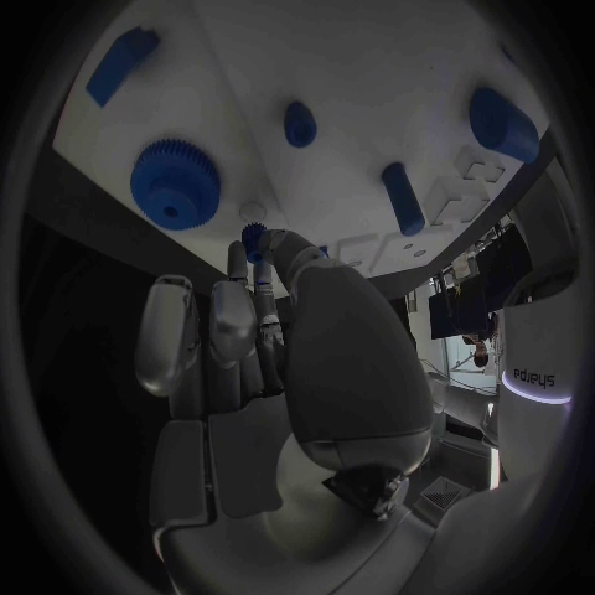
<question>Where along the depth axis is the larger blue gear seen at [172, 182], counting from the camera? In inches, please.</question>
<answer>about 2.8 inches</answer>
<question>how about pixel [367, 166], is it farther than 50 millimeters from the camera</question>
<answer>yes</answer>
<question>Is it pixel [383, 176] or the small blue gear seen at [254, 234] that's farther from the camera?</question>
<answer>the small blue gear seen at [254, 234]</answer>
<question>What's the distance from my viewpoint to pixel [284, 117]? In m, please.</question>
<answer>about 0.060 meters</answer>
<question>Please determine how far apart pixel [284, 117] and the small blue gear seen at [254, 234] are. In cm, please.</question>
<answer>about 8.2 centimeters</answer>
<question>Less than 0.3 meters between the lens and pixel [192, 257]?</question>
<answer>yes</answer>
